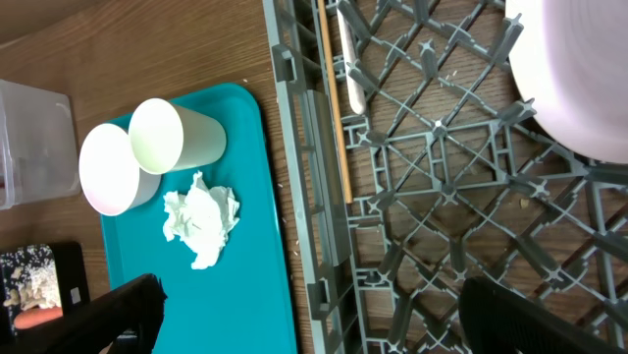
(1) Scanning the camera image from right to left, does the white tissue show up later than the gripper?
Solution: yes
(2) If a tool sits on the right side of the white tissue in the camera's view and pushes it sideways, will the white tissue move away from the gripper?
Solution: yes
